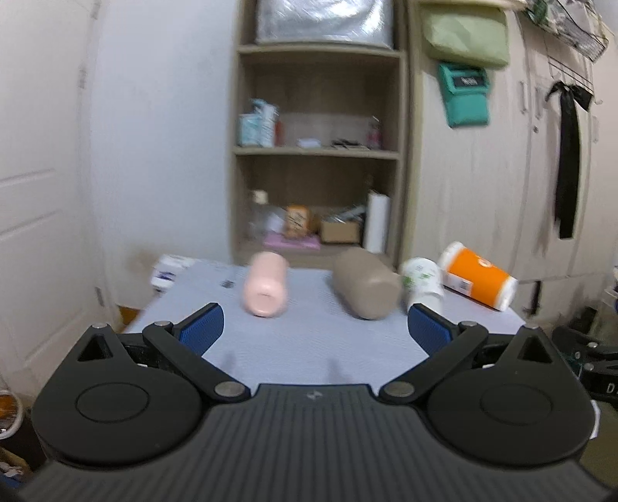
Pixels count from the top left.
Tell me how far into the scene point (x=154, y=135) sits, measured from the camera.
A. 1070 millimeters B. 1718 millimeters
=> A
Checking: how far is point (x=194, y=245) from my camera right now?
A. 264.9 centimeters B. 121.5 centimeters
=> B
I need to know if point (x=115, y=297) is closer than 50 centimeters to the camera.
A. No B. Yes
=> A
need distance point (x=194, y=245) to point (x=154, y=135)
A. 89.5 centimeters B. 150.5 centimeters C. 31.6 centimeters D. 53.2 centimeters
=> D
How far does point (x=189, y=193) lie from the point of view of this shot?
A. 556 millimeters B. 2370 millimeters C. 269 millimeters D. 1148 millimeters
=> D
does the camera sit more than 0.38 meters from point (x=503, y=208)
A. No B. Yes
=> B
